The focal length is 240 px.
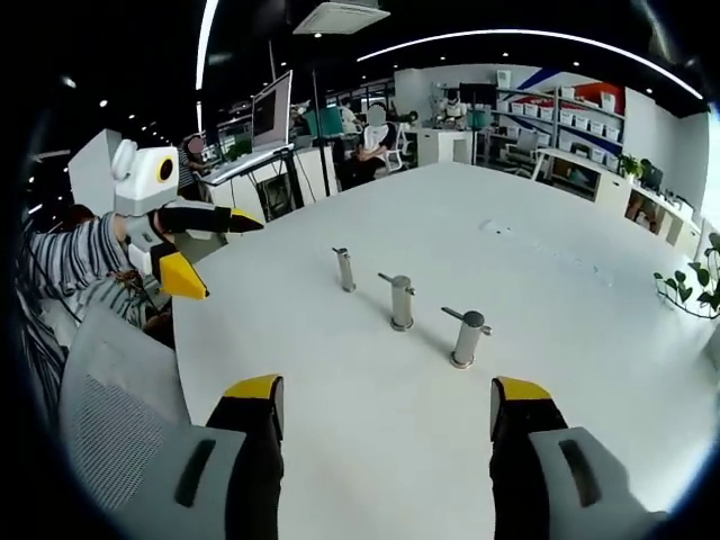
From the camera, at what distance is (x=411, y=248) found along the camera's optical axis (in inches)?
16.09

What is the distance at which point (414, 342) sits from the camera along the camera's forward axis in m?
0.254

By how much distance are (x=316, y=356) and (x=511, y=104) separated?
5697 mm

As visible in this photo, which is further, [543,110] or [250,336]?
[543,110]

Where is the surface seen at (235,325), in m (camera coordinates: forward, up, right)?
(0.293, -0.073, -0.200)

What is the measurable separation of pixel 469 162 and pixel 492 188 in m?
3.416

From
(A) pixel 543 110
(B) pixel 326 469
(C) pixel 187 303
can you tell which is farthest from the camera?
(A) pixel 543 110

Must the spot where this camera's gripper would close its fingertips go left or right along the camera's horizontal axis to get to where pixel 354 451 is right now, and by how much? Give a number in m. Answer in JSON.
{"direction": "left", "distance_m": 0.022}

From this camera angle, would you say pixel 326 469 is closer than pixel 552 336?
Yes

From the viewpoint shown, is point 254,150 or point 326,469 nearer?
point 326,469

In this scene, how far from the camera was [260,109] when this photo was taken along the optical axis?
644 millimetres

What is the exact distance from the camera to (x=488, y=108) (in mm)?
3746

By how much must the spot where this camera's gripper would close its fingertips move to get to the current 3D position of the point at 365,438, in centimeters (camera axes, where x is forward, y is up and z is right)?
(4.8, -8.1, -1.3)

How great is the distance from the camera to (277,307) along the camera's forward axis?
0.318 meters

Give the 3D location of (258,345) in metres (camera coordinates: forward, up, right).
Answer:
(0.264, -0.089, -0.147)

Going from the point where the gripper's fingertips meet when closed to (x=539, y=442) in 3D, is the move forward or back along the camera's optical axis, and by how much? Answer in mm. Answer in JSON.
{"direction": "back", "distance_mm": 79}

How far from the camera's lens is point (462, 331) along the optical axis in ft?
0.644

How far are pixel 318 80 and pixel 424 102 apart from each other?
14.858 feet

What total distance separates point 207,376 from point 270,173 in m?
1.936

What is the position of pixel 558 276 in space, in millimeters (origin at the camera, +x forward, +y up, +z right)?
(310, -2, 304)

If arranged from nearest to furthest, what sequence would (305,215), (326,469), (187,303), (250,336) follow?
(326,469) < (250,336) < (187,303) < (305,215)

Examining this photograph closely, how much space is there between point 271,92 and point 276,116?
0.114 m

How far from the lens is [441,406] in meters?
0.190

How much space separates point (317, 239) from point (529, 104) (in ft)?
18.060

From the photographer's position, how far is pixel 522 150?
3436mm

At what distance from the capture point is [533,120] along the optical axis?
10.651 feet

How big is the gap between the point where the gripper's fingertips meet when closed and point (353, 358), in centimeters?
12.5
